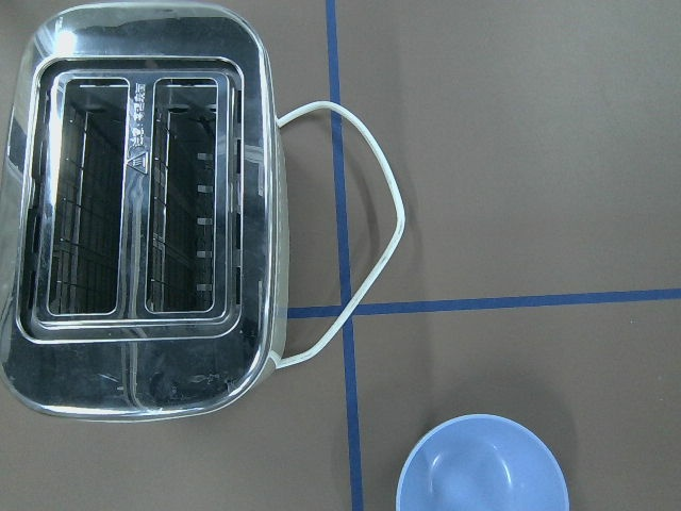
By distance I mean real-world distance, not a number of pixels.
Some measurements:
I'd like to know the distance between the spot at (x=492, y=160) and the spot at (x=468, y=253). -> 0.099 metres
I'd like to know the distance between the spot at (x=15, y=459) and the spot at (x=260, y=391). -> 0.217 metres
I'd like to know the distance between the spot at (x=105, y=235) and the spot at (x=578, y=363). -> 0.420 metres
Please tell me the depth of the spot at (x=15, y=459) as seen from the camera. -> 0.425 metres
Give me the depth of the spot at (x=468, y=253). -> 0.476 metres
So how far away from us is the spot at (x=105, y=235) in this picture? -> 0.352 metres
Do you think the spot at (x=654, y=87) or the spot at (x=260, y=391) is closer to the camera? -> the spot at (x=260, y=391)
What's the camera depth reading for the spot at (x=578, y=363)? -> 0.461 metres
